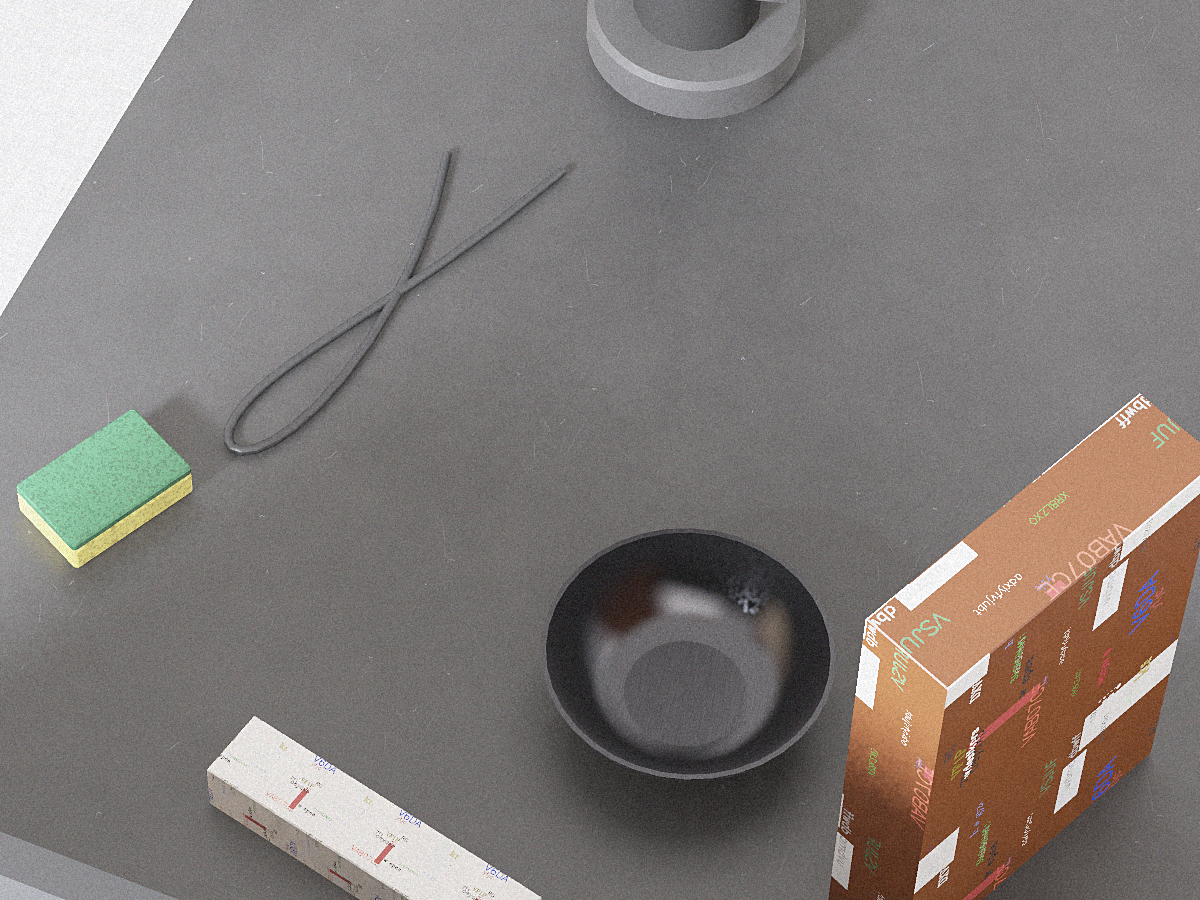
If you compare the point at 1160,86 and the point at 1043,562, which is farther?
the point at 1160,86

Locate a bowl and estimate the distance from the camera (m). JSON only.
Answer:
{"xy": [688, 654], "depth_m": 2.541}

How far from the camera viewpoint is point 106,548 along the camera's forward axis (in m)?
2.57

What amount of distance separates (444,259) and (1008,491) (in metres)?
0.37

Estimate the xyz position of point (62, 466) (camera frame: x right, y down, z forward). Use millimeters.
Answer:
(-308, 9, 2578)

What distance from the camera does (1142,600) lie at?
2329 mm

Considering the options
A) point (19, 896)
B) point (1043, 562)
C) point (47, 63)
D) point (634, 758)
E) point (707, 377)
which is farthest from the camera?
point (47, 63)

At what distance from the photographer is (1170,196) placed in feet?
8.99

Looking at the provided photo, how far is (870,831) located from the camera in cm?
235.9

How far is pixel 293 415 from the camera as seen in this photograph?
8.637 ft

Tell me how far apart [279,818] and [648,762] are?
0.21 meters

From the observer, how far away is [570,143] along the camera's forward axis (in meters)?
2.75

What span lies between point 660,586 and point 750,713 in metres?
0.09

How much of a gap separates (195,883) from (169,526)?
0.770ft

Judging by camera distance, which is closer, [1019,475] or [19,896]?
[19,896]

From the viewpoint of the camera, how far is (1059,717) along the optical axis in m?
2.35

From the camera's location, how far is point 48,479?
101.31 inches

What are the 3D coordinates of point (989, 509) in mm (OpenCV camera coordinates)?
(226, 34, 2606)
